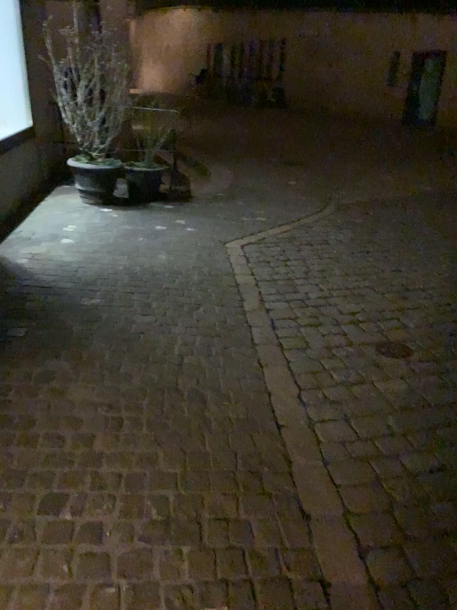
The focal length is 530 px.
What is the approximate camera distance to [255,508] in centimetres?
179

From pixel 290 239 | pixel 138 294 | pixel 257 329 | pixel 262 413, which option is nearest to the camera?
pixel 262 413

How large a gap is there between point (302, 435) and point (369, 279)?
2031 millimetres

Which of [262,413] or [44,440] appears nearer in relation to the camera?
[44,440]

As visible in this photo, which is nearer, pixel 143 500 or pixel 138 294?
pixel 143 500

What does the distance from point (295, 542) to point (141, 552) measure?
18.8 inches

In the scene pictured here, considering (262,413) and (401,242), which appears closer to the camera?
(262,413)

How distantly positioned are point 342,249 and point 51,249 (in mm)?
2396

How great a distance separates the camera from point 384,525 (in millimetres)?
1756

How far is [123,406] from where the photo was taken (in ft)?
7.34

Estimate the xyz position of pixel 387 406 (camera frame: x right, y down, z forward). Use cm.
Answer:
(71, 46, 239)

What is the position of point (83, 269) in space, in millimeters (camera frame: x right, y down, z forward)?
(-1007, -248, 3666)

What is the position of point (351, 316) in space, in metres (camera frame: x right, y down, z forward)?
(0.77, 0.07, 3.29)

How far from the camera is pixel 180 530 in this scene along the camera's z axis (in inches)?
65.8

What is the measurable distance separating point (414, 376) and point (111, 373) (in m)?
1.48

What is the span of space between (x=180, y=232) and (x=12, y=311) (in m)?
2.13

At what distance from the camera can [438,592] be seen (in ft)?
5.04

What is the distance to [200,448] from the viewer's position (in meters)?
2.04

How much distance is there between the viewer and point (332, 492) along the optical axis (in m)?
1.88

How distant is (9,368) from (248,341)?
3.99 feet

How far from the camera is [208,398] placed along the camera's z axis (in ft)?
7.74

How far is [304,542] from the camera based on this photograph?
167cm

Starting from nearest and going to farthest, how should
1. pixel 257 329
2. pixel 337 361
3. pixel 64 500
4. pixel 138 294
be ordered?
pixel 64 500 < pixel 337 361 < pixel 257 329 < pixel 138 294
